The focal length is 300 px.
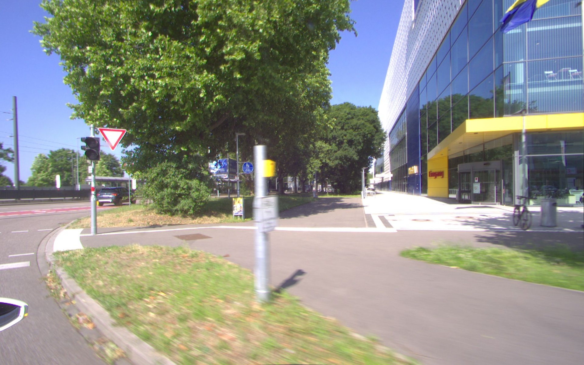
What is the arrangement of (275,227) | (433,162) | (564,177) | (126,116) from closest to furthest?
(275,227) < (126,116) < (564,177) < (433,162)

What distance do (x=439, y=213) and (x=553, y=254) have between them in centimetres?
1011

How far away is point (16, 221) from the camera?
1326 cm

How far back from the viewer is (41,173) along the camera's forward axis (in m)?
56.0

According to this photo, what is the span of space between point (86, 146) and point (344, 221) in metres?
10.5

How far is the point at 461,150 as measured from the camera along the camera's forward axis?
27239 mm

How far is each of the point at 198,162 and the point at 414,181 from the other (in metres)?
38.4

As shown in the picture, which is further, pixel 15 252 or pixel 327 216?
pixel 327 216

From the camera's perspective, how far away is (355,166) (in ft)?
191

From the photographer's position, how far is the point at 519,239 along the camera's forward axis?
8.82 meters

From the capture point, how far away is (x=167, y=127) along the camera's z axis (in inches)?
543

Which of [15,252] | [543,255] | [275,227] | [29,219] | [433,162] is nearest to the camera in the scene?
[275,227]

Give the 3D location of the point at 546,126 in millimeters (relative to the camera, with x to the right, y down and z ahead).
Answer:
(14343, -3335, 16838)

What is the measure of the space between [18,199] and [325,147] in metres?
42.6

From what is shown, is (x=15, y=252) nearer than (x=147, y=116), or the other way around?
(x=15, y=252)

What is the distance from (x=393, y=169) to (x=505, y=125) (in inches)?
2232

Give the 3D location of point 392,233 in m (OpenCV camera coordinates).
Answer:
(3.38, 1.49, 10.09)

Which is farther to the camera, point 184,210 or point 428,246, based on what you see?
point 184,210

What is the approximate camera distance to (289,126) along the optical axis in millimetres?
31499

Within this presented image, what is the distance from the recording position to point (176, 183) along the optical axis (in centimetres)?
1429

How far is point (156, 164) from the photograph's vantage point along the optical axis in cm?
1493

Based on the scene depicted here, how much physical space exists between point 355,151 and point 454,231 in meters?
47.0

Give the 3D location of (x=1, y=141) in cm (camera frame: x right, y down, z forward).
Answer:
(-6019, -918, 6188)
